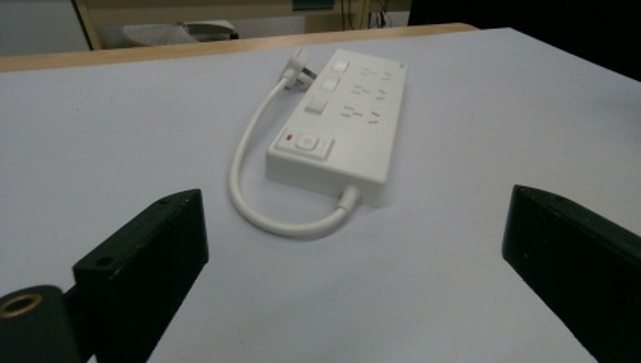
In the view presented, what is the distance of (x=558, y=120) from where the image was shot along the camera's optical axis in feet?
1.185

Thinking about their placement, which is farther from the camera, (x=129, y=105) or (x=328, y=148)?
(x=129, y=105)

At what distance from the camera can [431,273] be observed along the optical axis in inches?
7.82

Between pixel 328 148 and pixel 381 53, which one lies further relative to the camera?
pixel 381 53

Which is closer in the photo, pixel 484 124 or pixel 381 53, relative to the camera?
pixel 484 124

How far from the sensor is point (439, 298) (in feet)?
0.611

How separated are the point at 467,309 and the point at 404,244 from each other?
51 millimetres

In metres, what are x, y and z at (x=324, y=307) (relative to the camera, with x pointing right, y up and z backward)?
(0.002, -0.067, -0.176)

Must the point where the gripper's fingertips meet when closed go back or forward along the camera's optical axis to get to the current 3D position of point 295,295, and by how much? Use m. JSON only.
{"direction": "forward", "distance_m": 0.065}

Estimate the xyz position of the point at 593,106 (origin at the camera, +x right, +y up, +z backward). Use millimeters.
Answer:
(332, 91, -396)

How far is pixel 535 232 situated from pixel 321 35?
520mm

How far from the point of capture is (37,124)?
26.3cm

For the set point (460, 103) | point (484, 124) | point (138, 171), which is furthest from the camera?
point (460, 103)

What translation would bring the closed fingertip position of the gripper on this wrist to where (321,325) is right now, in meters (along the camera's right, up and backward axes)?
(-0.009, -0.067, -0.055)

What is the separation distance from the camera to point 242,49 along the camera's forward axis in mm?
464

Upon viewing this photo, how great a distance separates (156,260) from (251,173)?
0.580 feet

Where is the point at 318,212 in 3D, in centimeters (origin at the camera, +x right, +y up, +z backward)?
(-0.2, -2.1, -22.5)

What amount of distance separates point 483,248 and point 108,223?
24.0 centimetres

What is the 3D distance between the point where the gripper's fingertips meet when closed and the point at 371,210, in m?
0.121

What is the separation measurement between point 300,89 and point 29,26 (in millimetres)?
1216

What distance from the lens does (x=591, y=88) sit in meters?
0.437

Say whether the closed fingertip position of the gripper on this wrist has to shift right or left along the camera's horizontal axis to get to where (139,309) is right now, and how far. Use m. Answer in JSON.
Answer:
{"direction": "left", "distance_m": 0.047}

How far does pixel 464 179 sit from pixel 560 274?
20.2 centimetres

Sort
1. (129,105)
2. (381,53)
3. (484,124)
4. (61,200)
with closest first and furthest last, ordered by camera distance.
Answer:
(61,200) < (129,105) < (484,124) < (381,53)

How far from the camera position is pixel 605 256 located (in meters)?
0.067

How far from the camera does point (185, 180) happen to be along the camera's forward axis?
234 millimetres

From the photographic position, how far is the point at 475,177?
0.890 ft
